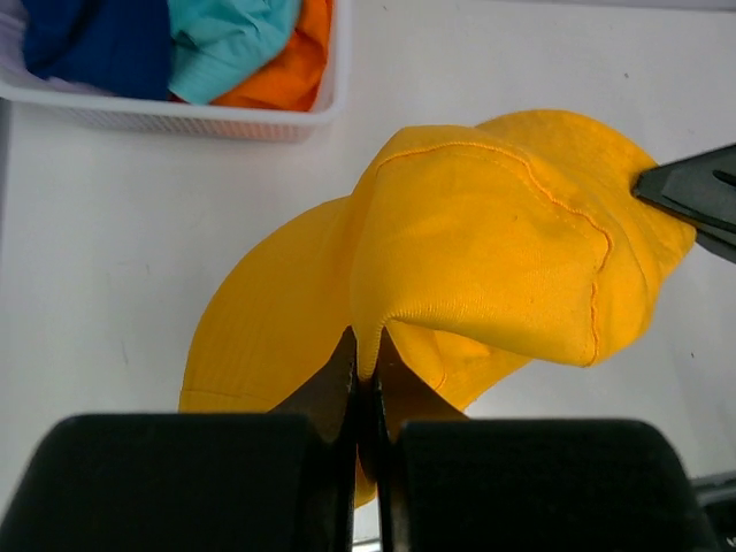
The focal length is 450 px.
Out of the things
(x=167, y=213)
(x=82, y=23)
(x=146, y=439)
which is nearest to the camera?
(x=146, y=439)

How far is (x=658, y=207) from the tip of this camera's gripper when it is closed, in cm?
16.1

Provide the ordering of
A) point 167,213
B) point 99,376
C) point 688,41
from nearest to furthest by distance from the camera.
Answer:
1. point 99,376
2. point 167,213
3. point 688,41

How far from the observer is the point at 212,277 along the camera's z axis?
506 millimetres

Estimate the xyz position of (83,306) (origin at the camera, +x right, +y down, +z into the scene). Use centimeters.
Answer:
(-30.9, 2.9, 47.6)

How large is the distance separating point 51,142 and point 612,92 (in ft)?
2.49

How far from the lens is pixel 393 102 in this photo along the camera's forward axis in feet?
1.98

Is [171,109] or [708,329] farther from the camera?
[708,329]

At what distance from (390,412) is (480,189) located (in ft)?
0.27

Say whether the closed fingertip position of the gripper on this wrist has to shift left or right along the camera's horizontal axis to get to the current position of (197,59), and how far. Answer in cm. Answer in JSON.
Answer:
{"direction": "left", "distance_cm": 17.0}

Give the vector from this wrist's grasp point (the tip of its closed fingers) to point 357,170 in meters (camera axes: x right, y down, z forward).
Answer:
(-0.017, -0.155, 0.419)

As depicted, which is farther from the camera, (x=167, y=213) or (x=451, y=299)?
(x=167, y=213)

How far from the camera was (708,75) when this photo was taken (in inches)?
28.13

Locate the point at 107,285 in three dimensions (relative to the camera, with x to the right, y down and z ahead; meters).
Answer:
(-0.288, 0.007, 0.485)

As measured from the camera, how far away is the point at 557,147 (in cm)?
20.9

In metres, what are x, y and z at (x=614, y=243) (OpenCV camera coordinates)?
(0.080, -0.012, 0.148)

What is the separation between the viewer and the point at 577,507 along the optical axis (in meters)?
0.03

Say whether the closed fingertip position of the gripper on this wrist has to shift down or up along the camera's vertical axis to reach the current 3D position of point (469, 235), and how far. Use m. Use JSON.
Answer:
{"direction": "up", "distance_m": 0.030}

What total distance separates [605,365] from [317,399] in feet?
1.86

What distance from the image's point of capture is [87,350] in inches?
18.38

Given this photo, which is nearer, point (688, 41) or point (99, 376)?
point (99, 376)

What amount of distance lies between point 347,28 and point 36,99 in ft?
1.05

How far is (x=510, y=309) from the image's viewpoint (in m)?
0.12

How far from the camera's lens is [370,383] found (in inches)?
3.87

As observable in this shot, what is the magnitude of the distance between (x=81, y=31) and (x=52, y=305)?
27.1 cm

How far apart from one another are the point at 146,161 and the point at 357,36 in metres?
0.33

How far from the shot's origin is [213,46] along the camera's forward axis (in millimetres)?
434
